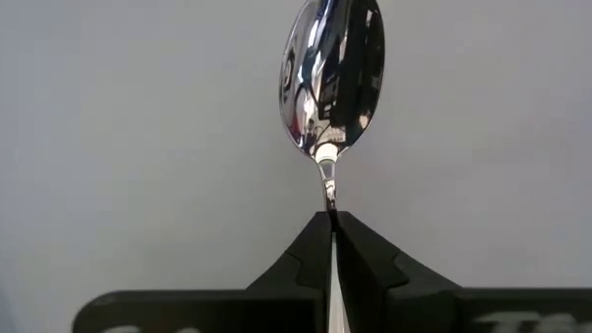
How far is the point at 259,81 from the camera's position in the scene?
12.9 centimetres

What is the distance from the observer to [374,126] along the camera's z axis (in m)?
0.133

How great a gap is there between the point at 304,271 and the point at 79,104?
0.389ft

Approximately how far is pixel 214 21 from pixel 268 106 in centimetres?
3.9

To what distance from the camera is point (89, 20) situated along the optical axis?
124 mm

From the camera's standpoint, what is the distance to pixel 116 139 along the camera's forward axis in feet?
0.427

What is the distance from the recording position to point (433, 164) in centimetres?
13.5

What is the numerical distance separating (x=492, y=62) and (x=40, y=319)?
224mm

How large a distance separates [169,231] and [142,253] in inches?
0.61

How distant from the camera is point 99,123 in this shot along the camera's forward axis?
0.129 m

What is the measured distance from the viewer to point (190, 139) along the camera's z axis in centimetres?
13.1

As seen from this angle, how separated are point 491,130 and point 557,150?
0.032 metres

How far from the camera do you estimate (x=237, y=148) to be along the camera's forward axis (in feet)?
0.433

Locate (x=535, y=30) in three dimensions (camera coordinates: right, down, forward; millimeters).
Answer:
(101, -57, 130)

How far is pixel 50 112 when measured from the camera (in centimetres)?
12.8

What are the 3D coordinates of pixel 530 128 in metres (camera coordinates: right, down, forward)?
(0.103, -0.017, 0.135)

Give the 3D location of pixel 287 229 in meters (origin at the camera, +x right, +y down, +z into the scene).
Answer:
(-0.004, 0.028, 0.137)

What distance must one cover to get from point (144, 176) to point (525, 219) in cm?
16.9
